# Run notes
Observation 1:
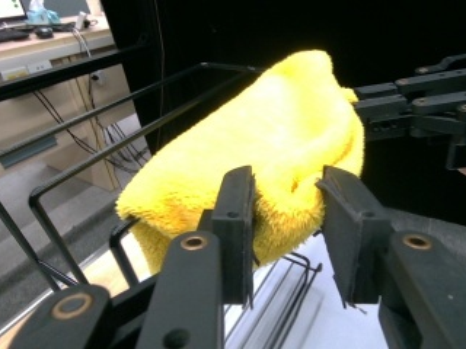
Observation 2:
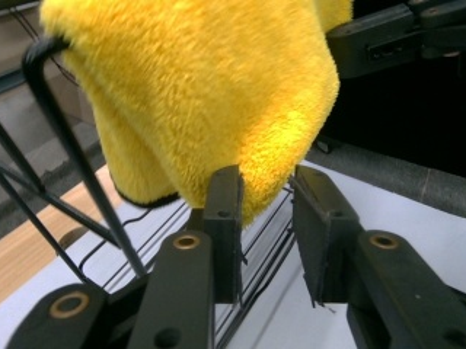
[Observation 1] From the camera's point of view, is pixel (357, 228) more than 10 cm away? Nope.
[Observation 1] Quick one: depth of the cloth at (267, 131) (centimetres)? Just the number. 15.1
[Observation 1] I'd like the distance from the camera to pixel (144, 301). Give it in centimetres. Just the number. 7.0
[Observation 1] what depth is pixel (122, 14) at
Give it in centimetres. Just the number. 115.5
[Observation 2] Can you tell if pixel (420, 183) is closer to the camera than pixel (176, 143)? Nope.
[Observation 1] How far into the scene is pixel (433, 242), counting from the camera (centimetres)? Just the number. 6.4
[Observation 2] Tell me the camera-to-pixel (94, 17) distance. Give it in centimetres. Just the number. 7.9
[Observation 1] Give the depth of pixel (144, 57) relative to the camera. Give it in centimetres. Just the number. 124.7
